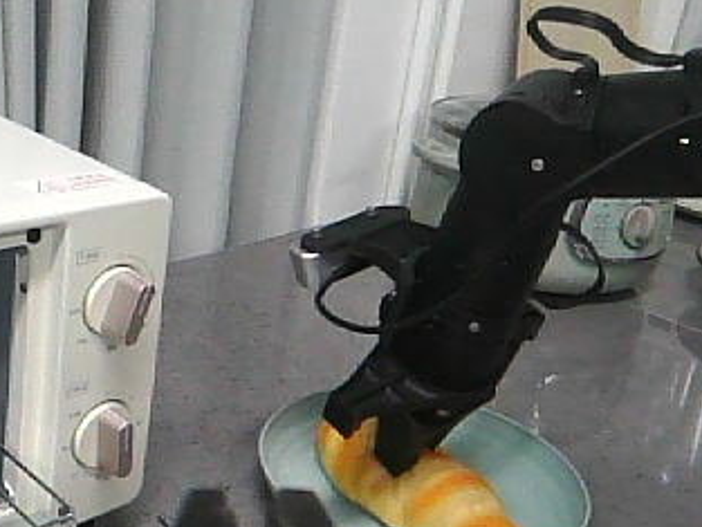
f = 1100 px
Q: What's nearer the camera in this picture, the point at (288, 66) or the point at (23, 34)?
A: The point at (23, 34).
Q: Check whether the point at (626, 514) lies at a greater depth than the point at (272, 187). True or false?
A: False.
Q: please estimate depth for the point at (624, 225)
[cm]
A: 101.6 cm.
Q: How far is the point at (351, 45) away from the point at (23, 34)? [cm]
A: 41.3 cm.
